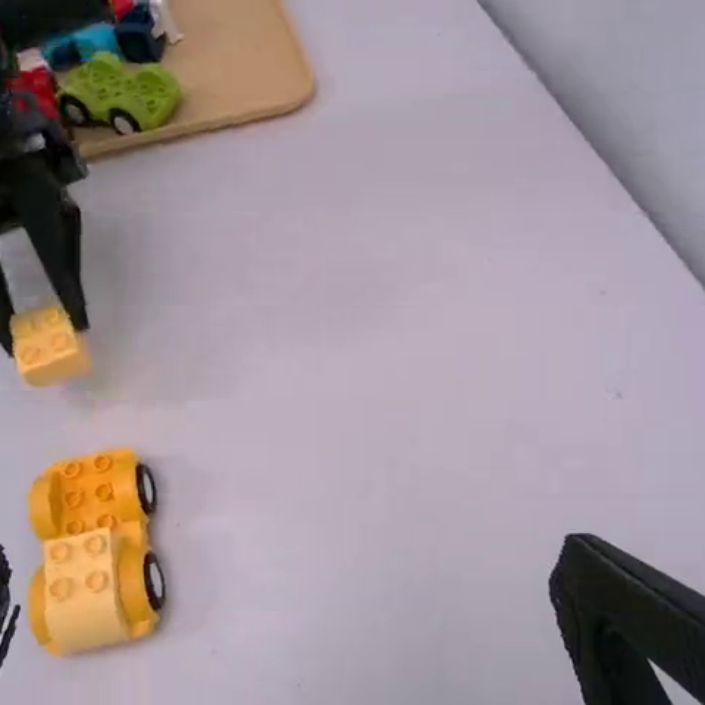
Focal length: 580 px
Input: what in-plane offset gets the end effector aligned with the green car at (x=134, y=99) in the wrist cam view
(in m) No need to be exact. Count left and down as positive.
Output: 0.12, -0.06
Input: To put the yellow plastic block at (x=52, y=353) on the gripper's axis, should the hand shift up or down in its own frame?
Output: down
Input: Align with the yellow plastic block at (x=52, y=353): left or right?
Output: left
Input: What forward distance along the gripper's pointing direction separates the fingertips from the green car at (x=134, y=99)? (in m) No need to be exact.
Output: 0.42
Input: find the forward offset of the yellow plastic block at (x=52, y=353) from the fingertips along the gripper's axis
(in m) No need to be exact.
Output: 0.19
